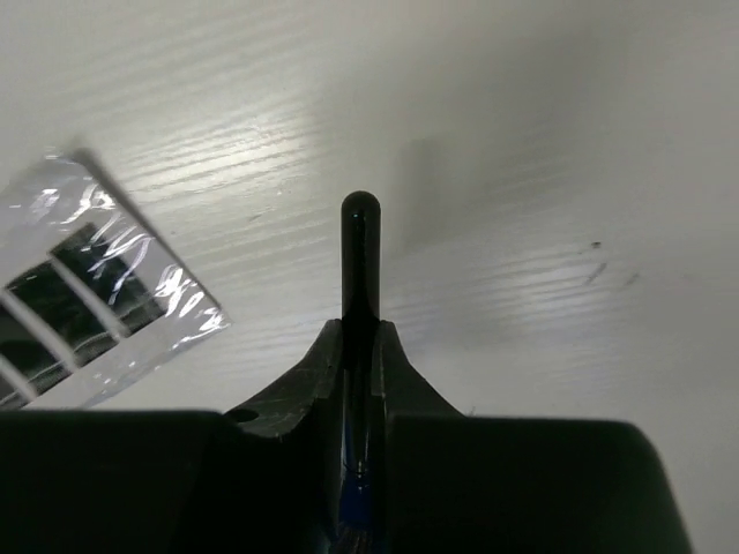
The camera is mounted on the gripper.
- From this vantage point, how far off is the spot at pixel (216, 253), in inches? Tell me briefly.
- Seen from the camera, the spot at pixel (216, 253) lies at a depth of 6.8 inches.
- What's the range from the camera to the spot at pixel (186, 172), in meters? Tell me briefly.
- Looking through the camera, the spot at pixel (186, 172) is about 0.159 meters away.
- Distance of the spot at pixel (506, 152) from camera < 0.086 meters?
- no
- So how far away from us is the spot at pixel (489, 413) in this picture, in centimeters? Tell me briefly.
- The spot at pixel (489, 413) is at a depth of 20.2 centimeters.
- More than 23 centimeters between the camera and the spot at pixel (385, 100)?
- no
